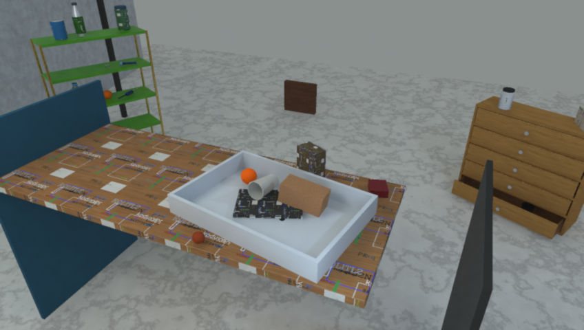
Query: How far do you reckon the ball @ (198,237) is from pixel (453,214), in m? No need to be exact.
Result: 2.0
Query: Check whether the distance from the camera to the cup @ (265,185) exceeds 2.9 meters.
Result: no
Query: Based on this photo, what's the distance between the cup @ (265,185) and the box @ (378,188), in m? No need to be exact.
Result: 0.4
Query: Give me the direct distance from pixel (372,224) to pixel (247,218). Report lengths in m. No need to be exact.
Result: 0.4
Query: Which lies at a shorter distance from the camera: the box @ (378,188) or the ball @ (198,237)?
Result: ball
